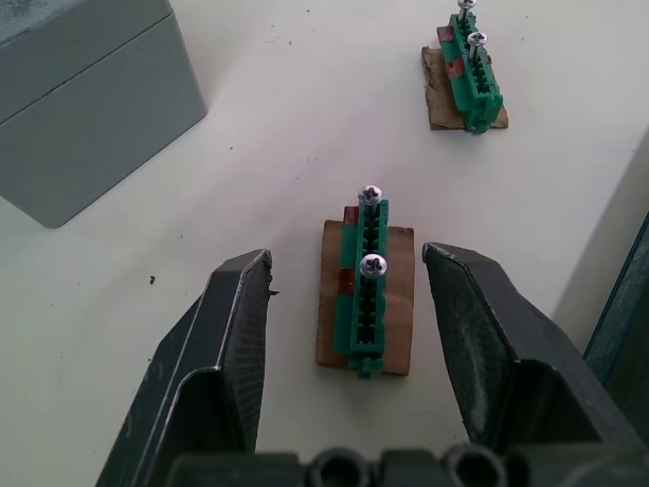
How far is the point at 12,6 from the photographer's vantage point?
91 mm

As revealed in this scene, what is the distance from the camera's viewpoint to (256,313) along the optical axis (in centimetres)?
8.2

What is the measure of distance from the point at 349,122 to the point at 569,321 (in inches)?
3.66

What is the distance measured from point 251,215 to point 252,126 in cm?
3.7

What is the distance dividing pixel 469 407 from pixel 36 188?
0.126m

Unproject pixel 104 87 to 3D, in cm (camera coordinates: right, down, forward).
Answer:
(-6.2, -4.4, 11.5)

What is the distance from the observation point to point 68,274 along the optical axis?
0.126 meters

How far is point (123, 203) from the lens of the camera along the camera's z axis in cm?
13.7

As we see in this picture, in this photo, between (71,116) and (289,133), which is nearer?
(71,116)

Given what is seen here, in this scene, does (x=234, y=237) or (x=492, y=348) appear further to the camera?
(x=234, y=237)

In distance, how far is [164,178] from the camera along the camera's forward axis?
0.462 ft

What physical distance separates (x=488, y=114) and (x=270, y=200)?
76 mm

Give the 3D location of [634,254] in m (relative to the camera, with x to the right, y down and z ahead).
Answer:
(0.091, 0.003, 0.121)

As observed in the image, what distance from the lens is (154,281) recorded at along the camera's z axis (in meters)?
0.126

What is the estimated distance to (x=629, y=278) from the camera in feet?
0.386

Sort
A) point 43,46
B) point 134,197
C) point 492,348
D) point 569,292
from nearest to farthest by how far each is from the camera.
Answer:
point 492,348
point 43,46
point 569,292
point 134,197

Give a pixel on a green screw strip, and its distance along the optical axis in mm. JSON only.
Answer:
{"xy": [365, 274], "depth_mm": 103}

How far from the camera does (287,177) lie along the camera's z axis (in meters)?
0.138
